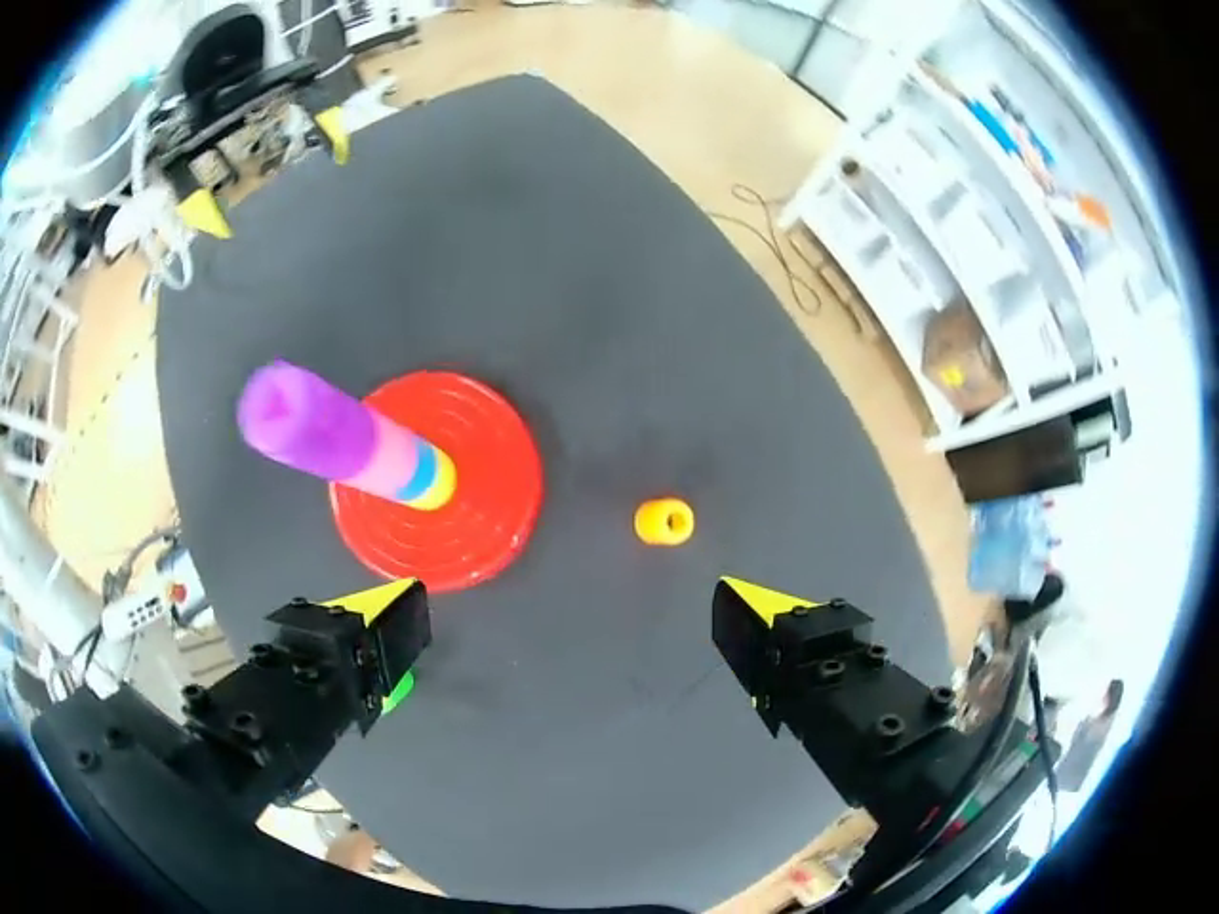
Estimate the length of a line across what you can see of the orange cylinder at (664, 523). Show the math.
Actual span ~ 3.3 cm
Edges: (664, 497), (664, 545)
Apparent span = 545 - 497 = 48 px
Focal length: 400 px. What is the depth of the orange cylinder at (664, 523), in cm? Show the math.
Distance from the camera = focal length * actual span / apparent span = 400 * 3.3 / 48 = 27.5 cm
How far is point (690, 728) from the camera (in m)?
0.278
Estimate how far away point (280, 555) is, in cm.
27.3
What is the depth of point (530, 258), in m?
0.346
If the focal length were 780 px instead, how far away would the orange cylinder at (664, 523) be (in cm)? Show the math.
Distance from the camera = focal length * actual span / apparent span = 780 * 3.3 / 48 = 53.6 cm
